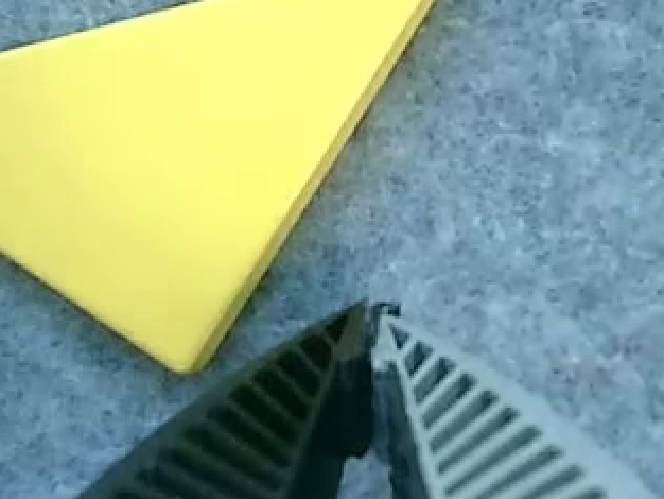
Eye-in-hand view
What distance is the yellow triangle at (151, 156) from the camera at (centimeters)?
12.7
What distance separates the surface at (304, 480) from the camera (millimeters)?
100
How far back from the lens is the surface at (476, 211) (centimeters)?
12.7
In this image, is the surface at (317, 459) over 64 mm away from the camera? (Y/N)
Y
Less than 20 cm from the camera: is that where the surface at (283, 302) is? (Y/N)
Y
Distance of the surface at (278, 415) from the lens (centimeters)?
10.5
